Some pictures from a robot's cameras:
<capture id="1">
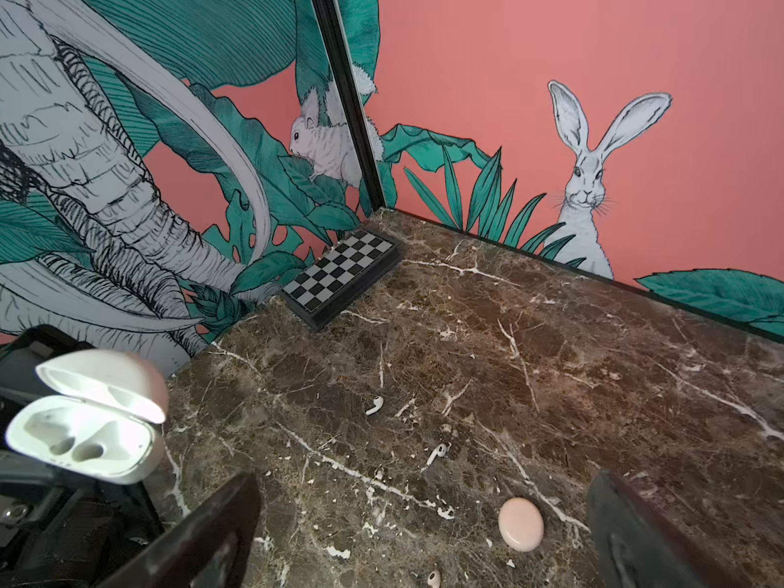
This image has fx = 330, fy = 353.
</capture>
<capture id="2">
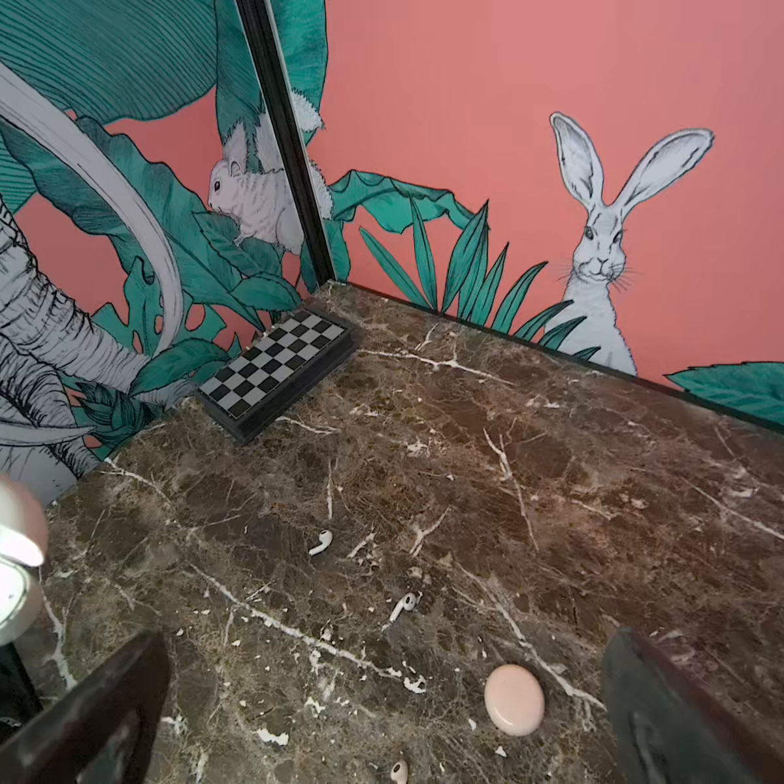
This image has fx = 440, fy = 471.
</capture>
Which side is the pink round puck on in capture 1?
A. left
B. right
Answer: B
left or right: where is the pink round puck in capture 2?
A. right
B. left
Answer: A
